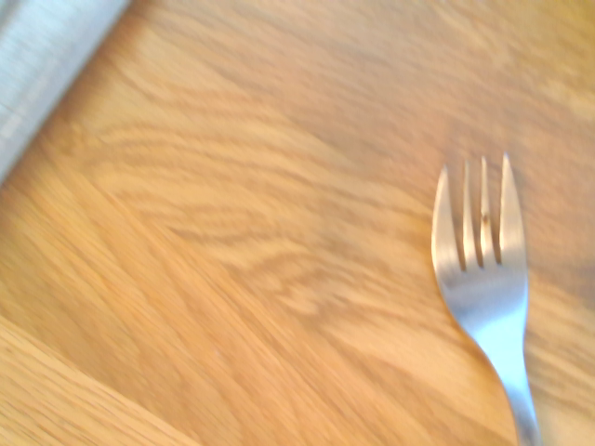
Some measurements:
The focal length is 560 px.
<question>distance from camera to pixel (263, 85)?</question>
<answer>~182 millimetres</answer>
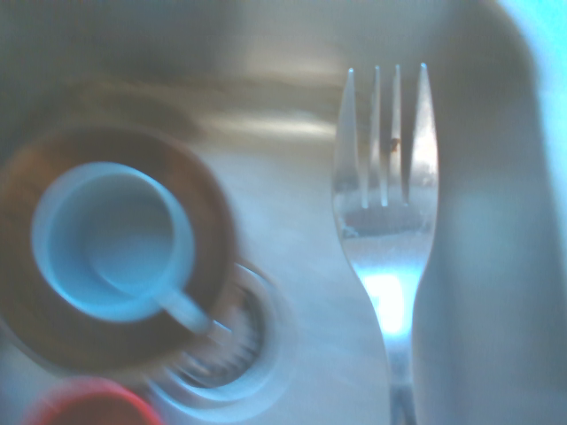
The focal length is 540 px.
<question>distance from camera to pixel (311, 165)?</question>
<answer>~447 millimetres</answer>
